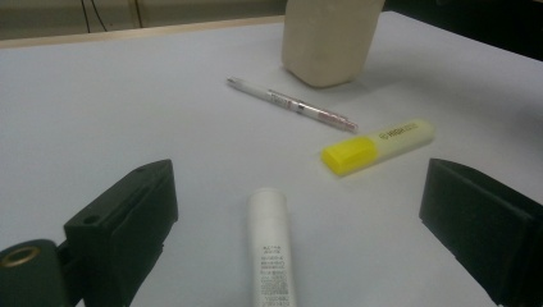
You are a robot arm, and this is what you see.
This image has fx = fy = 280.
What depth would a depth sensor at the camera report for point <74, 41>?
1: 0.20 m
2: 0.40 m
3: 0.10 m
2
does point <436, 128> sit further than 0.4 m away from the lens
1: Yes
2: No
2
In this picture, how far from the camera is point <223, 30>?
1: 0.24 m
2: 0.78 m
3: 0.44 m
3
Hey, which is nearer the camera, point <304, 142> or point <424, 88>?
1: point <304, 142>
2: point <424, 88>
1
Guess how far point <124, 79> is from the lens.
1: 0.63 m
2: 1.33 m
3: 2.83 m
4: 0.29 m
4
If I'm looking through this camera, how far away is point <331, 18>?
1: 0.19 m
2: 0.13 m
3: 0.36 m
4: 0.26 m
4
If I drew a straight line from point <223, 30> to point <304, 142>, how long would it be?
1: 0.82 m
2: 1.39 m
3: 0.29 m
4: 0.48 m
3
